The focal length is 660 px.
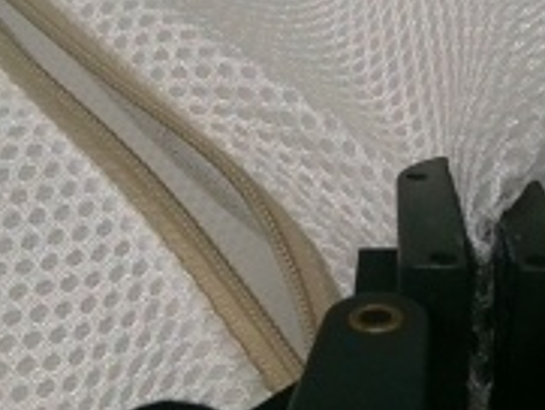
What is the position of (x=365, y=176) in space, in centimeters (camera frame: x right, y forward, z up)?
(1.7, 11.7, 0.5)

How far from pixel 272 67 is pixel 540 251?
7.7cm

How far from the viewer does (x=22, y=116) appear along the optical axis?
0.478 feet

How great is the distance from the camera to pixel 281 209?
0.13 m

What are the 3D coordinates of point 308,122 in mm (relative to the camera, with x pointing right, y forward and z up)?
(7, 125, 16)

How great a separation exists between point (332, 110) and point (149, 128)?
4.0cm

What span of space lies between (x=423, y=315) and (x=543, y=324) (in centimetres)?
1.6

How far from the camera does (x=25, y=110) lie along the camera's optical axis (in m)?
0.15

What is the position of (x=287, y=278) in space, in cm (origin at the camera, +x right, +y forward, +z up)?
(0.3, 12.5, -1.4)

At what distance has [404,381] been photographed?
0.06 meters

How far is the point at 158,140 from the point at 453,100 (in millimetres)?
61

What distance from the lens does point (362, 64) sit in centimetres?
15.4

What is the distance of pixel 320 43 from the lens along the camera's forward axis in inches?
6.51

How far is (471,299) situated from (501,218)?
1.5 cm

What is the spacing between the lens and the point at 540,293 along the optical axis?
0.241 feet

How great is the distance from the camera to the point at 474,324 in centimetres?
8.4

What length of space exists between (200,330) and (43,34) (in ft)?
0.25

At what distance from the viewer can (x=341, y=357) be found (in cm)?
6.7
